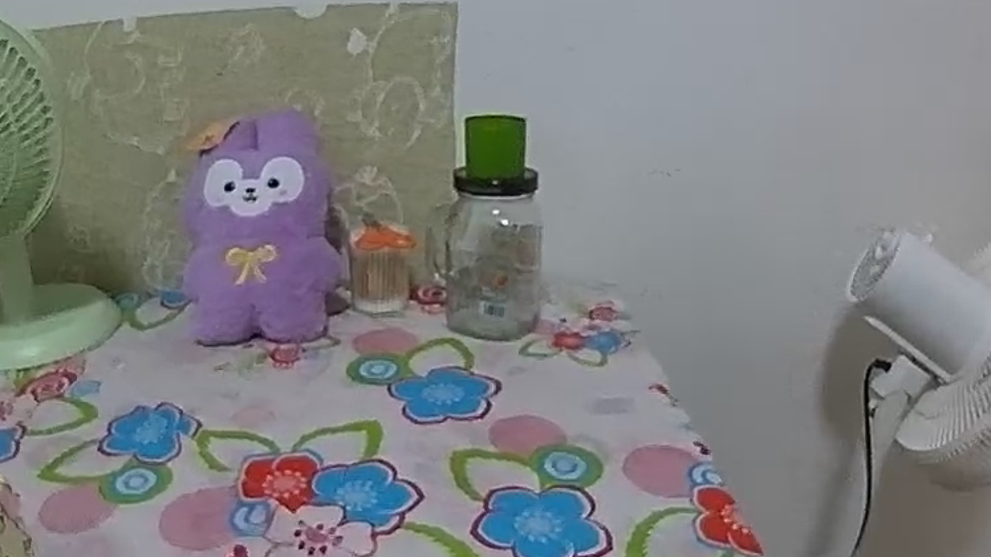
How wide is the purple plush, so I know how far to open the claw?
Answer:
The purple plush has a width of 12.6 centimetres.
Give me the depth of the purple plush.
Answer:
In this image, the depth of the purple plush is roughly 68.3 centimetres.
